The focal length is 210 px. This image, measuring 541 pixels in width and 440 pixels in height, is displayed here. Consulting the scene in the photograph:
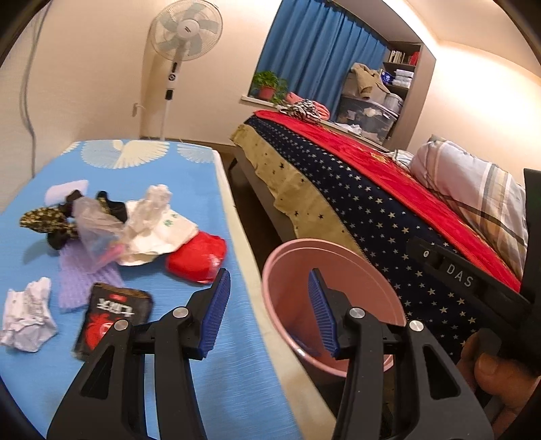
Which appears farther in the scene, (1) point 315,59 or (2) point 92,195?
(1) point 315,59

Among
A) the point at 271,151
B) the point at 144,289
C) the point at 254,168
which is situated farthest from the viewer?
the point at 254,168

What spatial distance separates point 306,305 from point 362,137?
2153 mm

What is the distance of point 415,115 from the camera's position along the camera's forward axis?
2.007 meters

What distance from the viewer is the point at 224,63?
1194 millimetres

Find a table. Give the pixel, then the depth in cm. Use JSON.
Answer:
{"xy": [210, 372], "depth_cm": 13.4}

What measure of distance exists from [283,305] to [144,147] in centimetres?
53.1

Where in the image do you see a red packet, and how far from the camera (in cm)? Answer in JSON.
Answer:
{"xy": [196, 259], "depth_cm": 21.2}

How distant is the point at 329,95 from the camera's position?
219.3 centimetres

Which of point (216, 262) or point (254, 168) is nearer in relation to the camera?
point (216, 262)

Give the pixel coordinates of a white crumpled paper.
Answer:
(27, 316)

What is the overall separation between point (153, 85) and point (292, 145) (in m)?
1.269

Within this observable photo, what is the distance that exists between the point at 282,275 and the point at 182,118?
4.883ft

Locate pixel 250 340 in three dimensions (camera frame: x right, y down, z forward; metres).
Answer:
(-0.018, 0.107, 0.164)

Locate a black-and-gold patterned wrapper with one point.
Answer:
(47, 218)

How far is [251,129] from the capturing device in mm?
1034

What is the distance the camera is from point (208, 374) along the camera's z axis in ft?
0.436

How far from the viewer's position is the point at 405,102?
189.1cm

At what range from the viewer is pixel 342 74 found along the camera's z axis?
2.038 metres

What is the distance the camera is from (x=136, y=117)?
3.479 feet

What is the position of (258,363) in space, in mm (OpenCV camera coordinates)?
(-10, 121, 148)

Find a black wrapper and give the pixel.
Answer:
(112, 318)

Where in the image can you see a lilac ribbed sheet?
[85,279]
